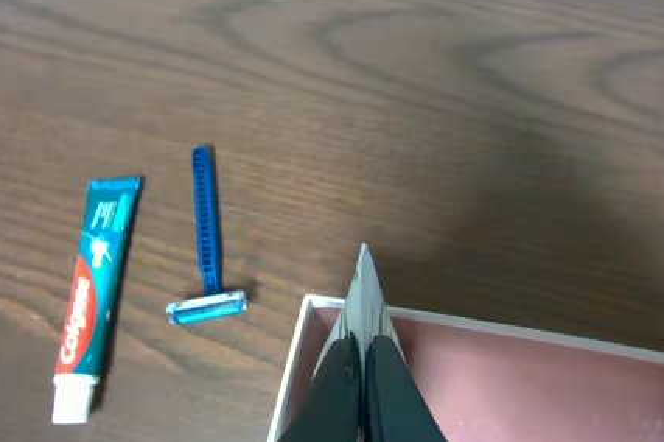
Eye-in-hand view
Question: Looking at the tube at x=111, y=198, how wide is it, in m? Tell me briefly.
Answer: The tube at x=111, y=198 is roughly 0.024 meters across.

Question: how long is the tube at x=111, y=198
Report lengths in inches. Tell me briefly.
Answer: Tip to tip, the tube at x=111, y=198 measures about 5.7 inches.

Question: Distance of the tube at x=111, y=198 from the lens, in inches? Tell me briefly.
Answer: The range from the camera to the tube at x=111, y=198 is 12.6 inches.

